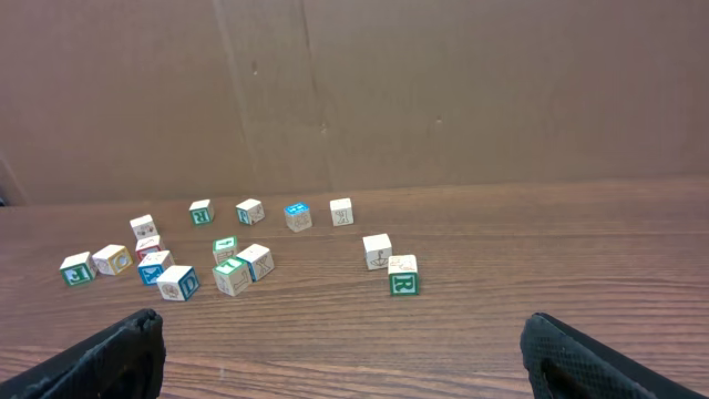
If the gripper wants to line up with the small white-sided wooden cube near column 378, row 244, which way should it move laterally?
right
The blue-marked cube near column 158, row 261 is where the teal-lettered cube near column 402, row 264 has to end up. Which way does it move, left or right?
left
